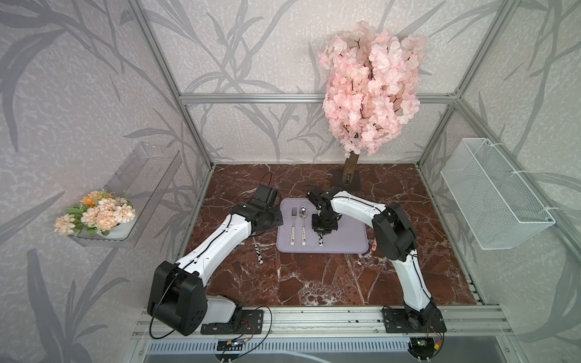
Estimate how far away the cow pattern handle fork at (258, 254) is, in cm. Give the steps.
Physical size ≈ 9.1 cm
Endpoints: (254, 244), (261, 265)
Size in pixels = √((261 − 254)² + (265 − 244)²) = 22 px
Focal length ≈ 220 px
Distance from the camera = focal length × physical size ÷ size in pixels = 220 × 9.1 ÷ 22 = 91.0 cm
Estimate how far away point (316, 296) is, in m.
0.806
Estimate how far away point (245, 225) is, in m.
0.552
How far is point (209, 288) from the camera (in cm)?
82.6
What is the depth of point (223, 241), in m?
0.500
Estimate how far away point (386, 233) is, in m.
0.554
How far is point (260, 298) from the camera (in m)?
0.802
